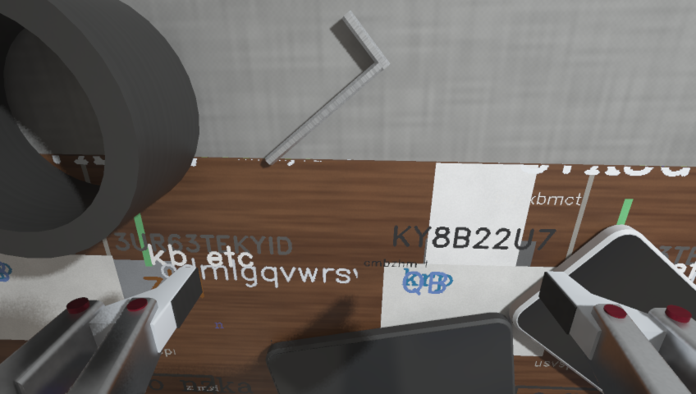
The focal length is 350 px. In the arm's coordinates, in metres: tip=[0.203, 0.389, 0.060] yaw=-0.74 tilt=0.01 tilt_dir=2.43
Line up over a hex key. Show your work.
Hex key: at (343, 94)
Spot straight below the gripper: (365, 197)
Gap right in the image ≈ -0.011 m
Gap up in the image ≈ 0.049 m
Image right, in the arm's axes = (cos(yaw), sin(yaw)) = (cos(-0.74), sin(-0.74)) = (0.738, -0.674)
Image up, in the arm's axes = (-sin(yaw), cos(yaw)) = (0.674, 0.738)
Move = gap right × image right + gap up × image up = -0.011 × (0.738, -0.674) + 0.049 × (0.674, 0.738) = (0.025, 0.044) m
Goal = tip + move = (0.203, 0.389) + (0.025, 0.044) = (0.228, 0.433) m
Length of the move = √(0.025² + 0.044²) = 0.051 m
Lined up already (within 0.02 m)? 0.051 ≥ 0.02, so no
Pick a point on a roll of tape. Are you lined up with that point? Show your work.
Roll of tape: at (127, 111)
Spot straight below the gripper: (365, 197)
Gap right in the image ≈ -0.077 m
Gap up in the image ≈ 0.049 m
Image right, in the arm's axes = (cos(yaw), sin(yaw)) = (cos(-0.74), sin(-0.74)) = (0.738, -0.674)
Image up, in the arm's axes = (-sin(yaw), cos(yaw)) = (0.674, 0.738)
Move = gap right × image right + gap up × image up = -0.077 × (0.738, -0.674) + 0.049 × (0.674, 0.738) = (-0.024, 0.088) m
Goal = tip + move = (0.203, 0.389) + (-0.024, 0.088) = (0.179, 0.477) m
Length of the move = √((-0.024)² + 0.088²) = 0.091 m
Lined up (within 0.02 m)? 0.091 ≥ 0.02, so no
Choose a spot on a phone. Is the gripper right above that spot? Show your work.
Phone: at (401, 359)
Spot straight below the gripper: (365, 197)
Gap right in the image ≈ 0.022 m
Gap up in the image ≈ -0.097 m
Image right, in the arm's axes = (cos(yaw), sin(yaw)) = (cos(-0.74), sin(-0.74)) = (0.738, -0.674)
Image up, in the arm's axes = (-sin(yaw), cos(yaw)) = (0.674, 0.738)
Move = gap right × image right + gap up × image up = 0.022 × (0.738, -0.674) + (-0.097) × (0.674, 0.738) = (-0.049, -0.086) m
Goal = tip + move = (0.203, 0.389) + (-0.049, -0.086) = (0.154, 0.303) m
Length of the move = √((-0.049)² + (-0.086)²) = 0.099 m
Lined up (within 0.02 m)? 0.099 ≥ 0.02, so no
